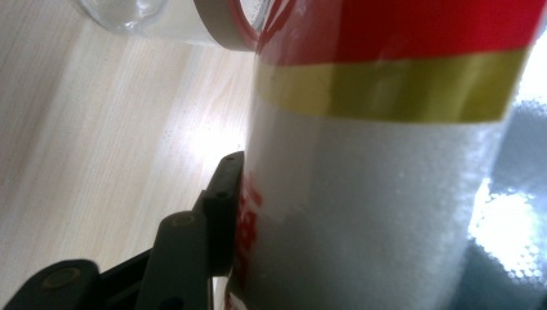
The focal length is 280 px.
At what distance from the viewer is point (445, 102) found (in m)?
0.050

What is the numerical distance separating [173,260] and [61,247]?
0.152 metres

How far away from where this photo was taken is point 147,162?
21.5cm

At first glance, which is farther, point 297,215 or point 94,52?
point 94,52

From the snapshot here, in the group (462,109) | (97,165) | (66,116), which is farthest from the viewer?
(97,165)

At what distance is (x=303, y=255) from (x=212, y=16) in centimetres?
10.0

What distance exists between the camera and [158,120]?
0.699ft

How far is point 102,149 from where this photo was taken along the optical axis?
0.176 meters

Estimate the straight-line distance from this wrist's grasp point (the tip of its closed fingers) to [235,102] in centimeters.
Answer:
21.6

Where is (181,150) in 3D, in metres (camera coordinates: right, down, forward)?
(-0.081, -0.004, 0.247)

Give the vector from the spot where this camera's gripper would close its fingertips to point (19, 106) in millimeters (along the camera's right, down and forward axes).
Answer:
(-127, -29, 18)

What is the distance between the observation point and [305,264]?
0.209 ft

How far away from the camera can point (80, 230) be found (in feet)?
0.577

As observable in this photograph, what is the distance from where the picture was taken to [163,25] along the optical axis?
141 millimetres

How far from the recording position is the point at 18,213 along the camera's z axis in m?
0.142

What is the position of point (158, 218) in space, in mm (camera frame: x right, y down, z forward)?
(-99, 55, 242)

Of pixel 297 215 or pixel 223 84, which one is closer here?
pixel 297 215

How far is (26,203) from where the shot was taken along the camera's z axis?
14.3 centimetres

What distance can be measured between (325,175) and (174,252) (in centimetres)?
3.9

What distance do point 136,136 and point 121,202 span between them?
0.049 meters

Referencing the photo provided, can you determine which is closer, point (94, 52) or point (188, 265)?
point (188, 265)

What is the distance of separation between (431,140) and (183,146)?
8.89 inches

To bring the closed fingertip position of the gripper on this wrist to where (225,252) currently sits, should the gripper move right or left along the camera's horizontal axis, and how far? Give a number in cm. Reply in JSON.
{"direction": "left", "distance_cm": 2.2}

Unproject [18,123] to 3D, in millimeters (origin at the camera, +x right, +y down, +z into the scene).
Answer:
(-120, -15, 132)

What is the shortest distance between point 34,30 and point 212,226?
13.0 centimetres

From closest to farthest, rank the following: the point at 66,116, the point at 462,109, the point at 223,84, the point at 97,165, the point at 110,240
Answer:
the point at 462,109 < the point at 66,116 < the point at 97,165 < the point at 110,240 < the point at 223,84

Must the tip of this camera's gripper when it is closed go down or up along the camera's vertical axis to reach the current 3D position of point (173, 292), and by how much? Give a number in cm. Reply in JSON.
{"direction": "down", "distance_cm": 2.0}
